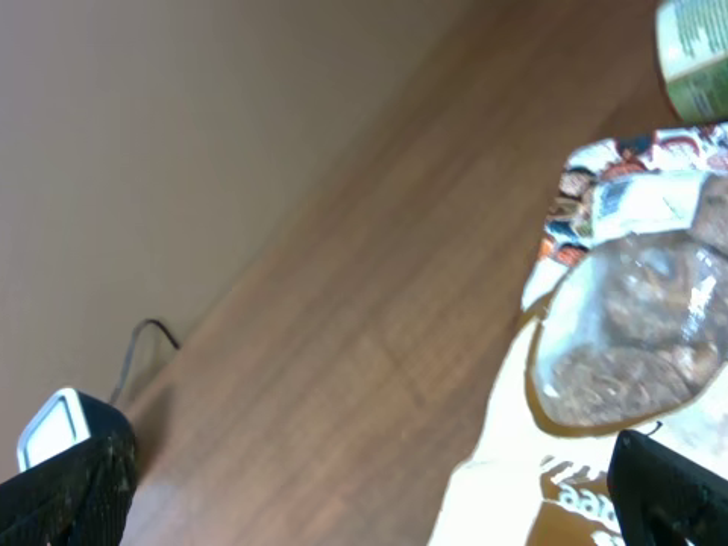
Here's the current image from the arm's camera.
Is the packet @ (689,343) leftward or rightward of the gripper?

right

Camera-to-packet @ (689,343) range? Answer in meters.

roughly 0.20 m

